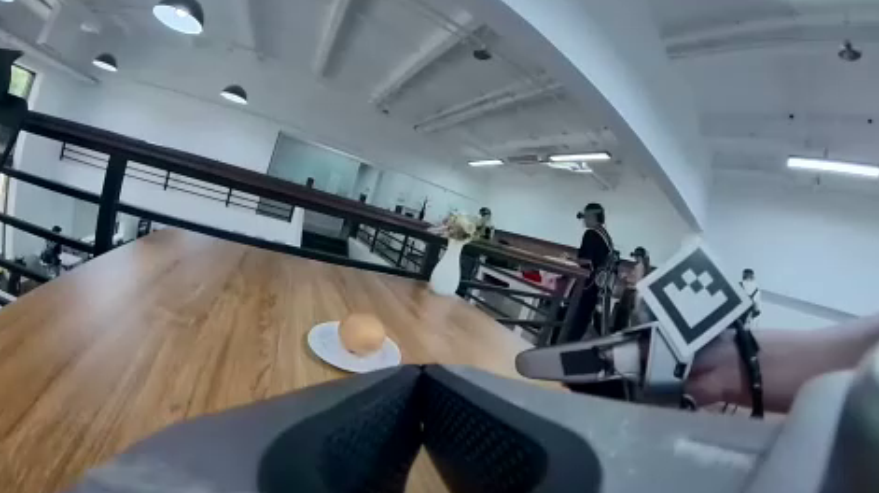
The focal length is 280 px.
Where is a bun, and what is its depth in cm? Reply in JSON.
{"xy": [361, 333], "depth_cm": 40.3}
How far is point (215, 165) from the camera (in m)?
0.843
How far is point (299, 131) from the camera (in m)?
5.505
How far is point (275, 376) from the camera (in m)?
0.309
